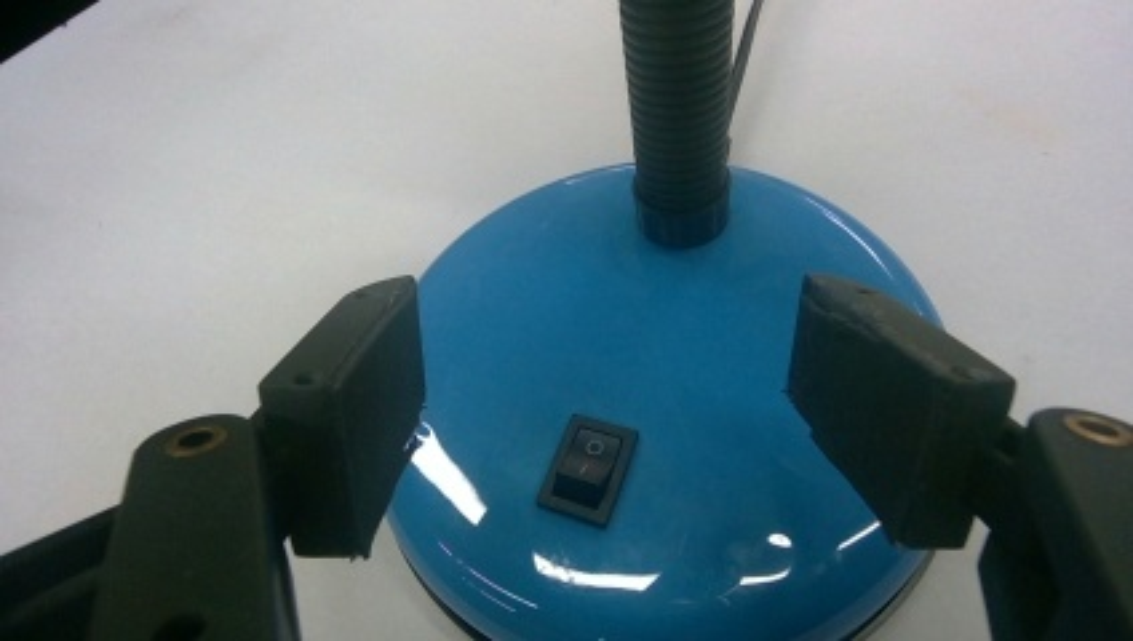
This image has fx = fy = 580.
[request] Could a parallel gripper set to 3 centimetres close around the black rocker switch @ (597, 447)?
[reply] Yes.
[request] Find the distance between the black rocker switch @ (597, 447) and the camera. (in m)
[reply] 0.119
